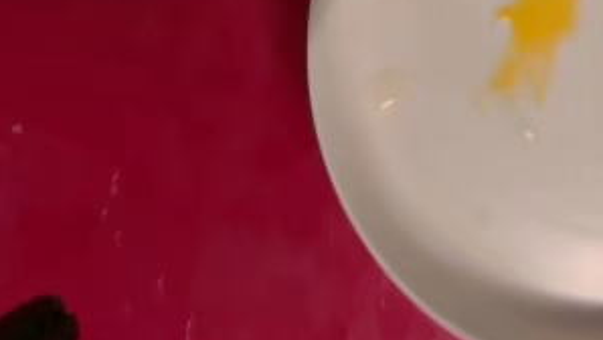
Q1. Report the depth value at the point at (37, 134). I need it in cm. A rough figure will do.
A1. 20 centimeters

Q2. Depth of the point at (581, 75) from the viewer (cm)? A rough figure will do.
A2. 18 centimeters

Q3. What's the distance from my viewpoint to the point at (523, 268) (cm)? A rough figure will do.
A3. 20 centimeters

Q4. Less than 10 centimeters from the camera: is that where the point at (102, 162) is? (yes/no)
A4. No

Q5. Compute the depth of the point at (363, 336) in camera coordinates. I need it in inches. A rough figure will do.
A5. 8 inches

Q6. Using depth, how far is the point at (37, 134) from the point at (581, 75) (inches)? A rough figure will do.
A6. 6 inches

